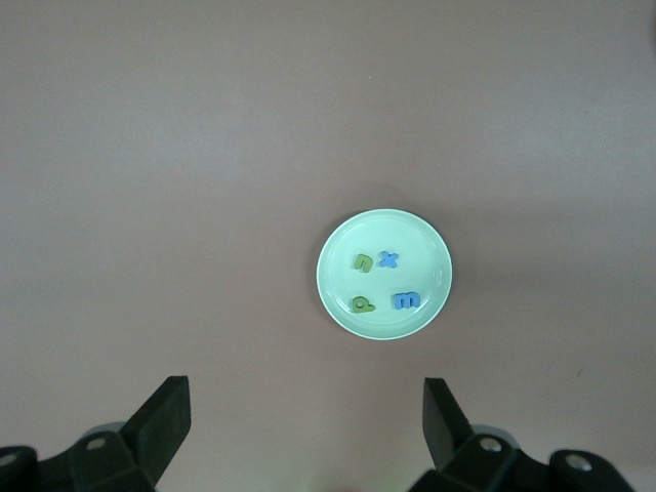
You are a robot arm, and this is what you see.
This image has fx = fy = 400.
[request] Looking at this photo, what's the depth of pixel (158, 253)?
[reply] 61.2 centimetres
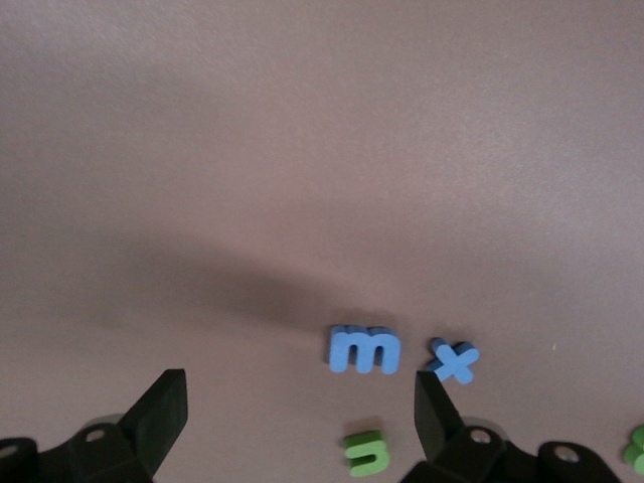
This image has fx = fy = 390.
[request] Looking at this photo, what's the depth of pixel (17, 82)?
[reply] 16.6 centimetres
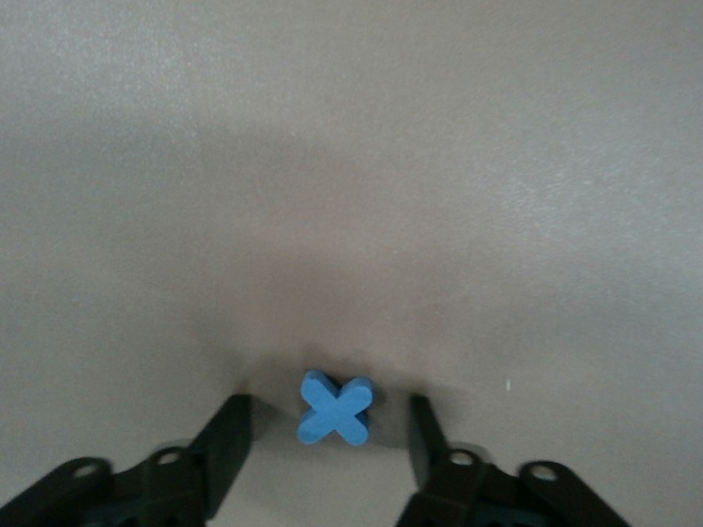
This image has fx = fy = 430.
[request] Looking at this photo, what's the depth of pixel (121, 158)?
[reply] 13.6 centimetres
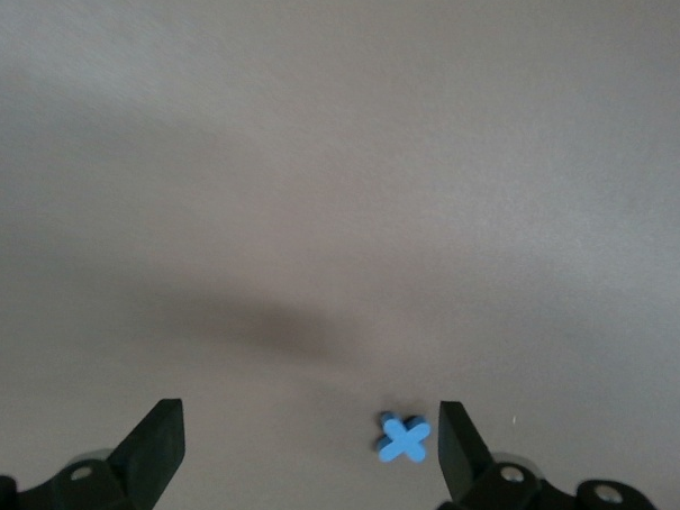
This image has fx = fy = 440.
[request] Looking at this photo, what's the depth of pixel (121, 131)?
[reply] 19.2 centimetres
